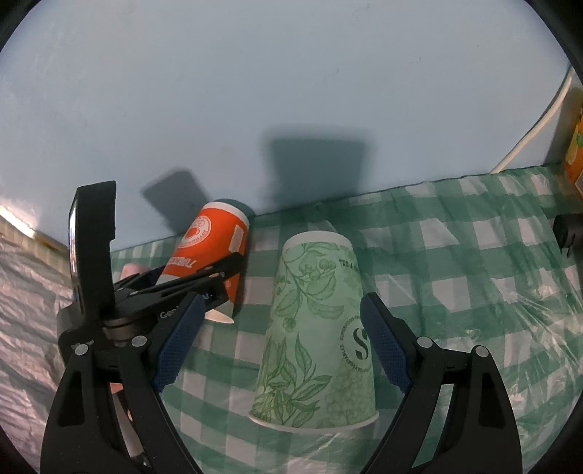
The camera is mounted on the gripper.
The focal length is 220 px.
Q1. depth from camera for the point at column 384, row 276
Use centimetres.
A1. 17.9 cm.

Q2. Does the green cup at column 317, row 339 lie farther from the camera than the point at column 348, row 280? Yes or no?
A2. No.

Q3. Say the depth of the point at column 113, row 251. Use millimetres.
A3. 413 mm.

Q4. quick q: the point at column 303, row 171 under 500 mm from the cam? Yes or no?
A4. Yes.

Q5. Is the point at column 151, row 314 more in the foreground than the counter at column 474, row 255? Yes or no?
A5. Yes.

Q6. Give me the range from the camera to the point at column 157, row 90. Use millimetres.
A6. 125 mm.

